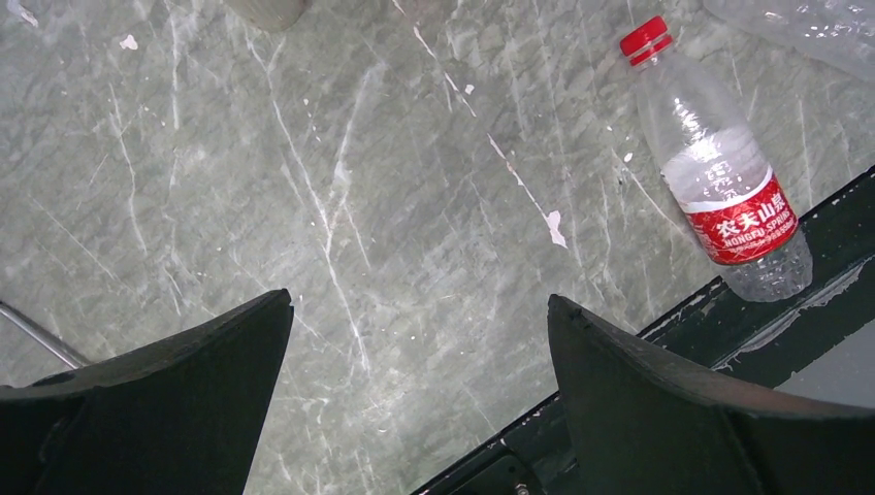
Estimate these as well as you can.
1. Horizontally in the image, which side of the gripper is the red label on?
right
2. Does shifting the gripper rightward move it toward the short bottle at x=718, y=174? Yes or no?
yes
